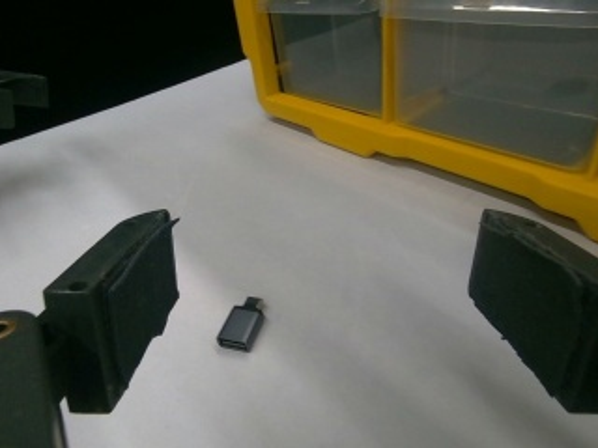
Are the camera and pixel (570, 127) less than 41 cm apart? (Y/N)
=> Y
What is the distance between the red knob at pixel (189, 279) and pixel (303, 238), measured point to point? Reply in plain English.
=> I don't see the red knob anywhere in the frame.
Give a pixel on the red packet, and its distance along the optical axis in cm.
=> I can't find the red packet in this picture.
